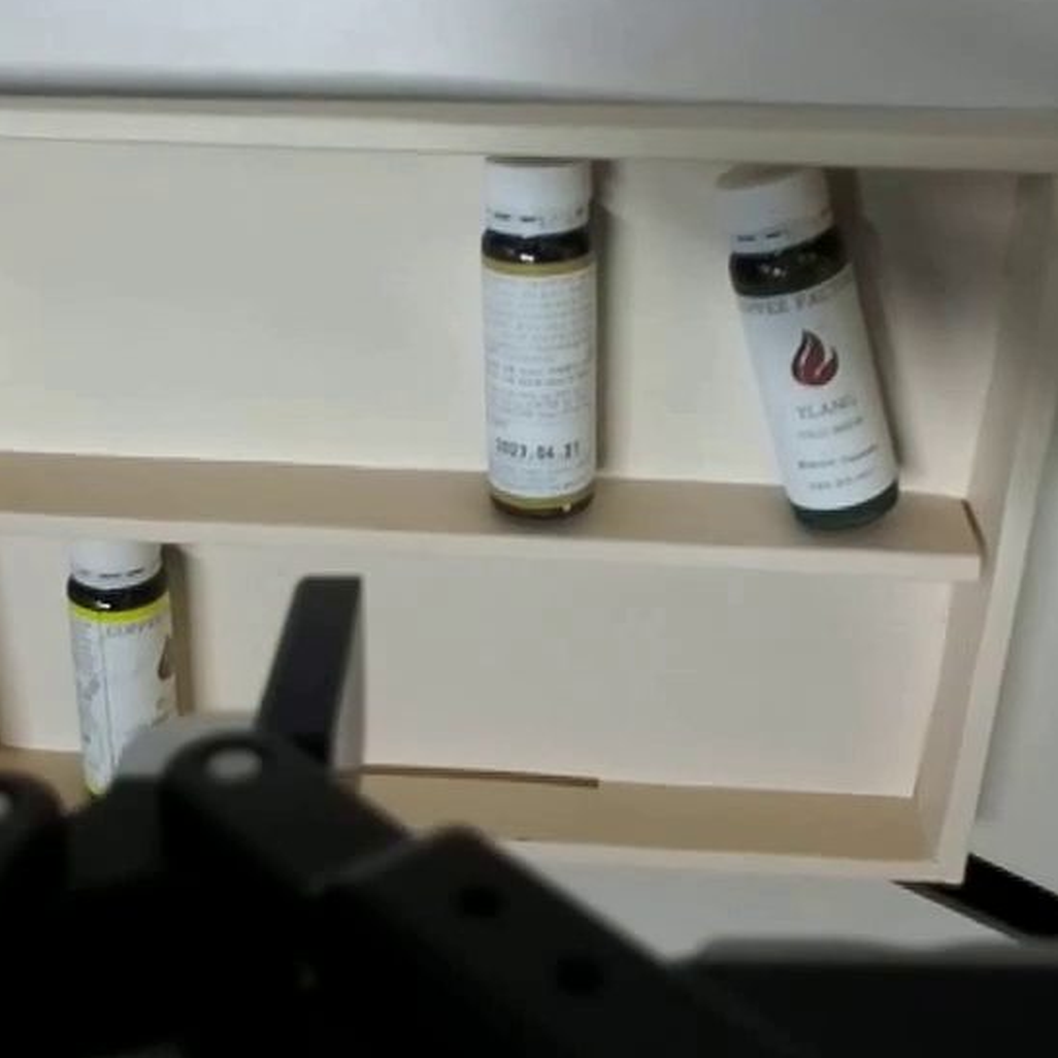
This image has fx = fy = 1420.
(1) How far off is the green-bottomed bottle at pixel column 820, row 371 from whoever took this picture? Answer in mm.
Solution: 288 millimetres.
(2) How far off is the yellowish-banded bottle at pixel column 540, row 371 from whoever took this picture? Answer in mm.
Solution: 295 millimetres.
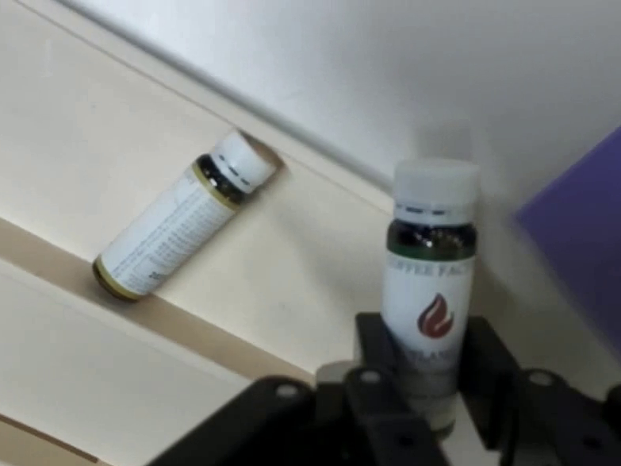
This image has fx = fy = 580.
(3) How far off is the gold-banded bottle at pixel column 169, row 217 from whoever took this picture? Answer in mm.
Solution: 210 millimetres.
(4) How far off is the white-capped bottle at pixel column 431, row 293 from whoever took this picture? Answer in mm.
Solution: 150 millimetres.
